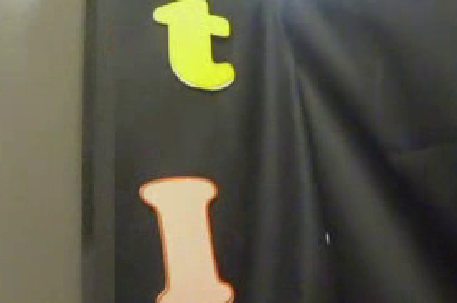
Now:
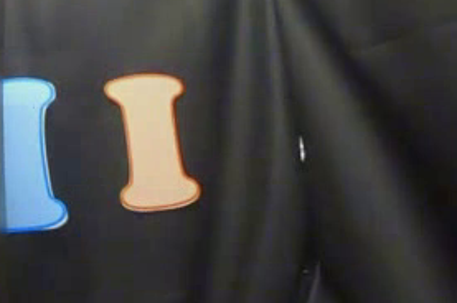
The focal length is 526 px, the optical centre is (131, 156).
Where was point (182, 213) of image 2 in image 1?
out of view
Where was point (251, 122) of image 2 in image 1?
[282, 223]
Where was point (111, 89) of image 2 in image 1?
[146, 192]
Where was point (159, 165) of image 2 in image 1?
[194, 270]
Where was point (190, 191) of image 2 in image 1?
[224, 296]
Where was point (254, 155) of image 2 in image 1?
[284, 259]
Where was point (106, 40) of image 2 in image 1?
[139, 138]
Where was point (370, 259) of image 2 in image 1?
out of view
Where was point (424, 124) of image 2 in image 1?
out of view
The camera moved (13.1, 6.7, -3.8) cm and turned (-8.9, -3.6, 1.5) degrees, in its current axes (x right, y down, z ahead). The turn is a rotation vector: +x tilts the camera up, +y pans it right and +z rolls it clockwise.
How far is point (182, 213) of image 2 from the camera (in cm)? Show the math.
Match in image 1: out of view, so can't triangulate
Depth by eye ≈ 103.0 cm
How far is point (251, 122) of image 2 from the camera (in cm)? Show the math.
Match in image 1: (282, 223)
Lens distortion: too large to triangulate
Depth by eye ≈ 108.5 cm
